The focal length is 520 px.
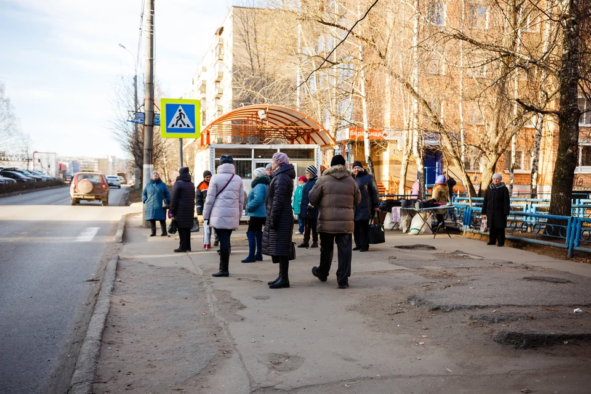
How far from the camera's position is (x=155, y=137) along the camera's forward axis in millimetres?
45094

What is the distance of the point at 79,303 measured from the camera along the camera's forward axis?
21.4ft

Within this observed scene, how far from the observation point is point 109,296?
6.54 m

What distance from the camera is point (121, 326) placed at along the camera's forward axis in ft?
17.8

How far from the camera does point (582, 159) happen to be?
1277 inches

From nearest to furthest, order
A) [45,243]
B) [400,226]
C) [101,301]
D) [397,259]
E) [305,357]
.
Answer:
[305,357], [101,301], [397,259], [45,243], [400,226]

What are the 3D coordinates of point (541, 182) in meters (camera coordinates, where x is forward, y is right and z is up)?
(31.25, 14.67, 0.88)

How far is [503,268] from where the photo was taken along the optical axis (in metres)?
8.74

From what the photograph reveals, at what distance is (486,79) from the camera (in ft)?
47.4

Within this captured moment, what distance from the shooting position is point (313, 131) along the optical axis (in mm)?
17719

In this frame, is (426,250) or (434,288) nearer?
(434,288)

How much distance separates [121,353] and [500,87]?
9.82 meters

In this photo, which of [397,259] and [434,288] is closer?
[434,288]

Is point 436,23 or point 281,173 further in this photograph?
point 436,23

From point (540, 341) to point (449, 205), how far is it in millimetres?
10049

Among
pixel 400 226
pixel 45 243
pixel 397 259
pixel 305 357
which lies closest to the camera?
pixel 305 357

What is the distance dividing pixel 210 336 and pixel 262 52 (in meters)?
21.2

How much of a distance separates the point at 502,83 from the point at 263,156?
7877 millimetres

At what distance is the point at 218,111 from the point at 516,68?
4519cm

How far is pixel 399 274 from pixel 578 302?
8.87 feet

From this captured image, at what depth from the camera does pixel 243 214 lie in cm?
1595

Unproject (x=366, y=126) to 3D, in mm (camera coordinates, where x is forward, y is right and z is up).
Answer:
(19359, 2627, 2615)

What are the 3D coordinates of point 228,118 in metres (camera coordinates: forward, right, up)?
(17.16, -2.19, 2.58)
